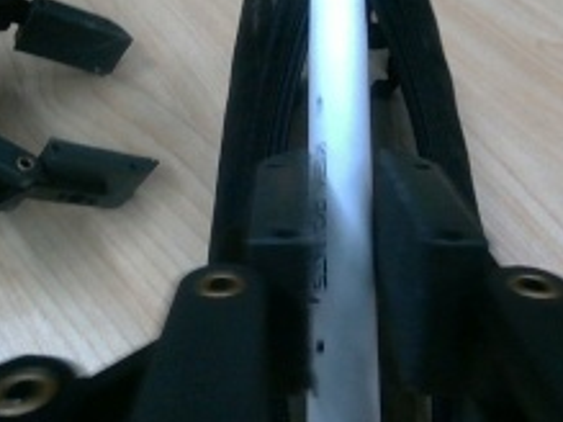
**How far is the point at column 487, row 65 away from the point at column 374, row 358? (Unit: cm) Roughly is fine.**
19 centimetres

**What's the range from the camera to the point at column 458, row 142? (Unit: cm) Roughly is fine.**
15 centimetres

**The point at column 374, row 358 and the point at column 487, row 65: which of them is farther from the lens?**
the point at column 487, row 65

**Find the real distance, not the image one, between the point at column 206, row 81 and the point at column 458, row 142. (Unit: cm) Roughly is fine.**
13 centimetres

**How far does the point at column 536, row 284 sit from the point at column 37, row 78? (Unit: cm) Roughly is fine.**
23 centimetres

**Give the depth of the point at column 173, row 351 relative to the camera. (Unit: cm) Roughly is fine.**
6 centimetres

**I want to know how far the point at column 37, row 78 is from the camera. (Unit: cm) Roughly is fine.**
24 centimetres

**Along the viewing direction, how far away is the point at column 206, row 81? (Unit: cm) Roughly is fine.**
24 centimetres

